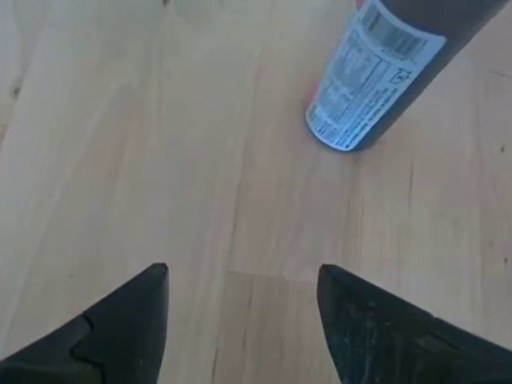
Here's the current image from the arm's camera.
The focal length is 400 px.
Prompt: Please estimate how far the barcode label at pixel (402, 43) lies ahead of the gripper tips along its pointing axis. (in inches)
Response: about 0.9 inches

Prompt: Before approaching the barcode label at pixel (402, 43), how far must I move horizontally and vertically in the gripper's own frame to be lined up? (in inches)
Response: 1.7 inches to the right, 2.5 inches up

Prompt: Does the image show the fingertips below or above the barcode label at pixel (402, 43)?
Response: below

